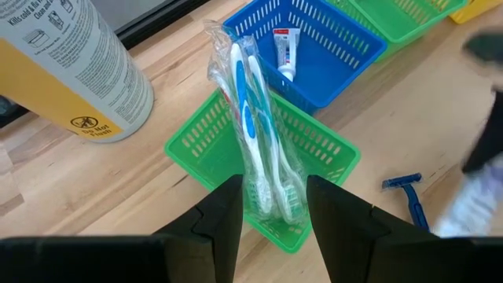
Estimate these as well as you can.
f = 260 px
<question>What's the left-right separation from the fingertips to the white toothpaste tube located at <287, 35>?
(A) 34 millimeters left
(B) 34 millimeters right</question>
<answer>B</answer>
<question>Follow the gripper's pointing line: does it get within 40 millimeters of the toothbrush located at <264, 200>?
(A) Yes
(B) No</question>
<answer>B</answer>
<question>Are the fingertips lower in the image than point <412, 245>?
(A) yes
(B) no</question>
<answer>B</answer>
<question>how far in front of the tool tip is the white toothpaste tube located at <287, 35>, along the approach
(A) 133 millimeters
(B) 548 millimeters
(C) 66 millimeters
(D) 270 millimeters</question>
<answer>D</answer>
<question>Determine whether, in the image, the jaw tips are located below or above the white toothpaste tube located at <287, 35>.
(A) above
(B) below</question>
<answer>B</answer>
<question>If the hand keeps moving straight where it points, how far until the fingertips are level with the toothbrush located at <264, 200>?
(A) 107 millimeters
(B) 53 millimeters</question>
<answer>A</answer>
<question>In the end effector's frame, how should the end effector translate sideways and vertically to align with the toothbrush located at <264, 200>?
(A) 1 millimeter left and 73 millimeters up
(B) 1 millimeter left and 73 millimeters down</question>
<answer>B</answer>
